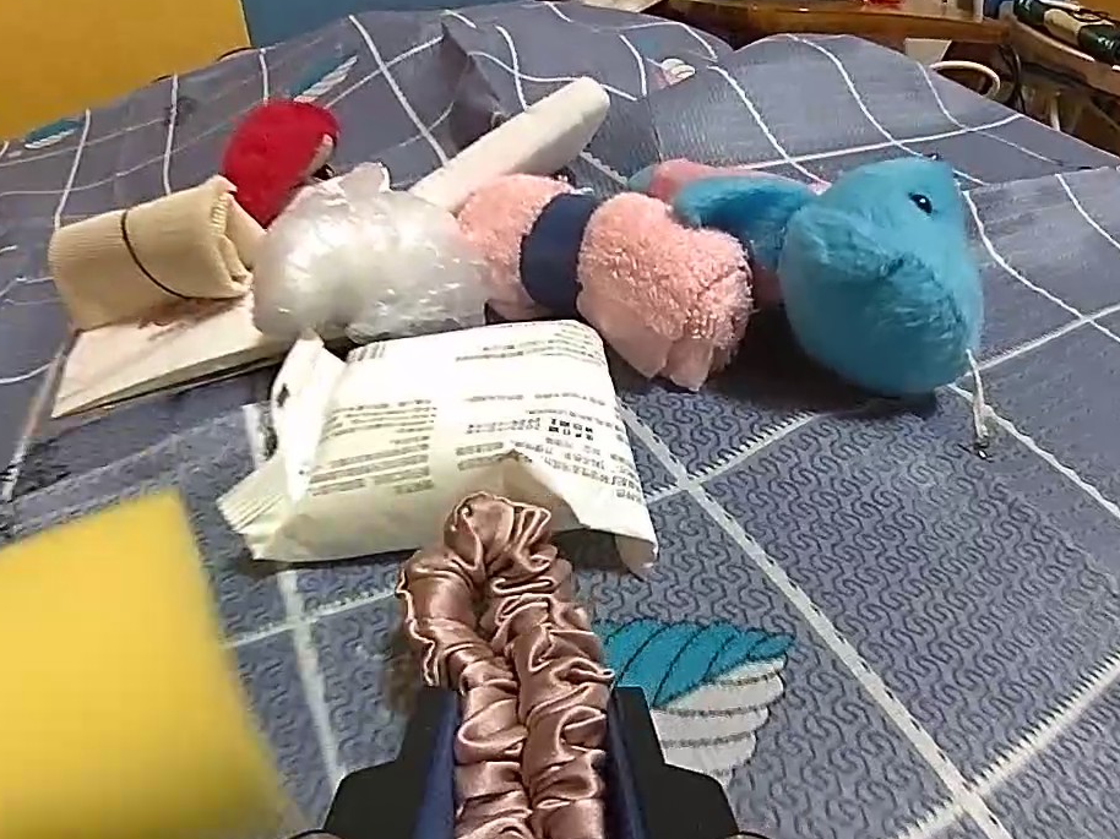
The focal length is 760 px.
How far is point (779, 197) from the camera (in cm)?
19.6
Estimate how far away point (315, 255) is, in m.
0.215
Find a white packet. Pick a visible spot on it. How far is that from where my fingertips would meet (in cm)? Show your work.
Where the fingertips would meet: at (532, 715), depth ~ 12.9 cm
White packet: at (392, 434), depth ~ 17.9 cm
Ahead = object depth - fingertip depth = 17.9 - 12.9 = 5.0 cm
Right of the fingertips ~ -3.3 cm
Down from the fingertips ~ -5.4 cm
Straight-line distance = sqrt(ahead**2 + right**2 + down**2) = sqrt(5.0**2 + (-3.3)**2 + (-5.4)**2) = 8.1 cm
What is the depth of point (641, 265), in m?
0.207
